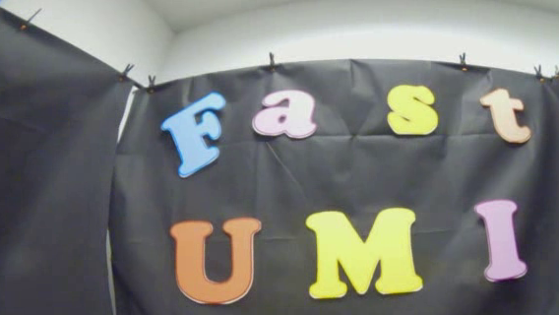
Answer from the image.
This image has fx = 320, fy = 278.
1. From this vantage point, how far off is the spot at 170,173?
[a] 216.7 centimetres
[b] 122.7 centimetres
b
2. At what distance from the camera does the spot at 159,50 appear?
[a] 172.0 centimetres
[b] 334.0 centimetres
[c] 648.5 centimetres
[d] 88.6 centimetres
a
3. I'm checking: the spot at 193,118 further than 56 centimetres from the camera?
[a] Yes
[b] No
a
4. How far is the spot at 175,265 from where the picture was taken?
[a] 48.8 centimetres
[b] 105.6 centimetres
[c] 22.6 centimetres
b
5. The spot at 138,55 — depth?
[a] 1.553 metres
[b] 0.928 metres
a
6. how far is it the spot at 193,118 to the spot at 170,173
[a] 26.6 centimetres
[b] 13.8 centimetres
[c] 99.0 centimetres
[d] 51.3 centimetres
a
